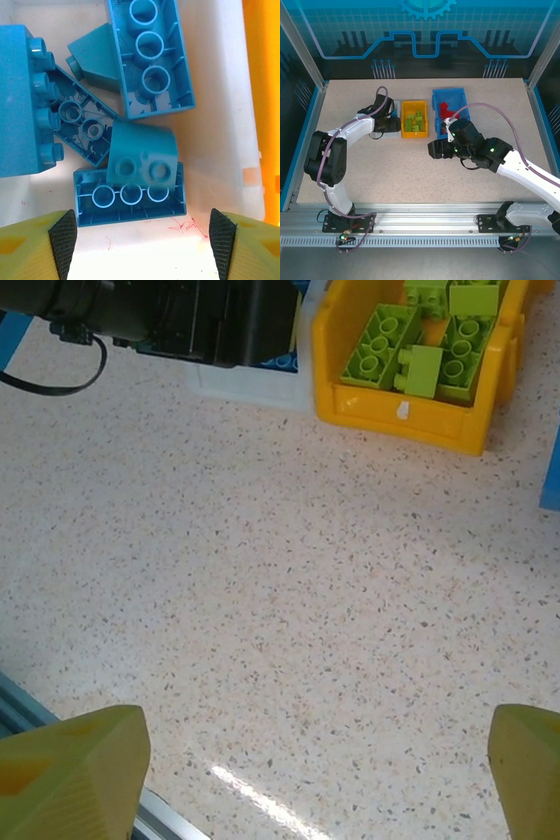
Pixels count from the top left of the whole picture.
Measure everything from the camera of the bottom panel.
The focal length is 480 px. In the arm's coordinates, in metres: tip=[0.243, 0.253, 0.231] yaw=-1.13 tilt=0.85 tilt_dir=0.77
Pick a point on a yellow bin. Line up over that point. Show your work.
Yellow bin: at (400, 415)
Going straight down, the gripper lands at: (444, 720)
Offset right in the picture ≈ -0.005 m
Offset up in the picture ≈ 0.185 m
Picture right, in the arm's axes = (cos(yaw), sin(yaw)) = (cos(-1.13), sin(-1.13)) = (0.427, -0.904)
Picture up, in the arm's axes = (-sin(yaw), cos(yaw)) = (0.904, 0.427)
Move = offset right × picture right + offset up × picture up = -0.005 × (0.427, -0.904) + 0.185 × (0.904, 0.427) = (0.165, 0.084) m
New position = tip + move = (0.243, 0.253) + (0.165, 0.084) = (0.408, 0.337) m
Distance to move = √(0.165² + 0.084²) = 0.185 m
Lined up before the move (within 0.02 m)? 0.185 ≥ 0.02, so no
